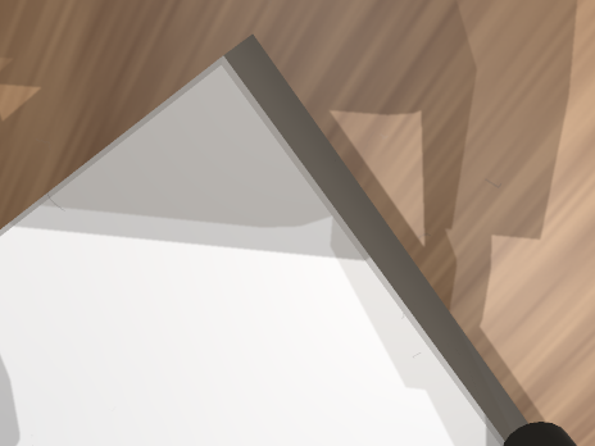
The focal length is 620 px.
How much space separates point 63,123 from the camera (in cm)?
12.1

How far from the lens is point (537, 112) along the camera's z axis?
0.378 ft

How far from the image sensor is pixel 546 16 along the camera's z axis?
0.11 metres

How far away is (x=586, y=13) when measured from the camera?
10.9 centimetres

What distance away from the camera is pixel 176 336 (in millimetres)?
98

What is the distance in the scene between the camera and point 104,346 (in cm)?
9.9

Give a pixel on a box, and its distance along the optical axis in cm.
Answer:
(209, 344), 9.8 cm
